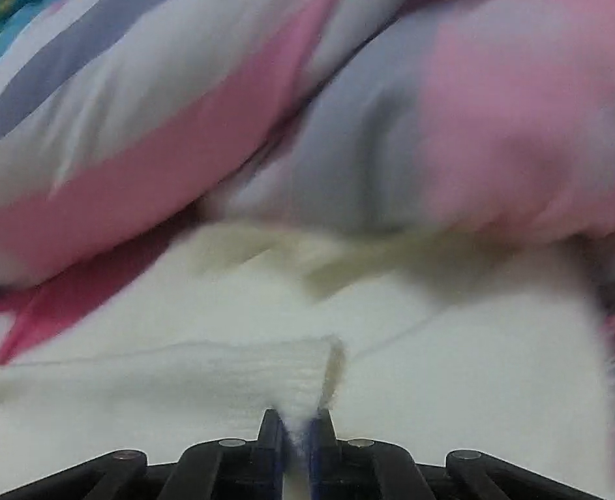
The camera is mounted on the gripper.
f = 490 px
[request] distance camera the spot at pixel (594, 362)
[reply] 8.3 in
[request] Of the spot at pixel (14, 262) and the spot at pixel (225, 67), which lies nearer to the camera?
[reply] The spot at pixel (225, 67)
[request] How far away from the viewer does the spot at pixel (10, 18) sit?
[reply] 14.7 in
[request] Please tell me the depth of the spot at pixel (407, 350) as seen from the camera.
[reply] 9.8 in
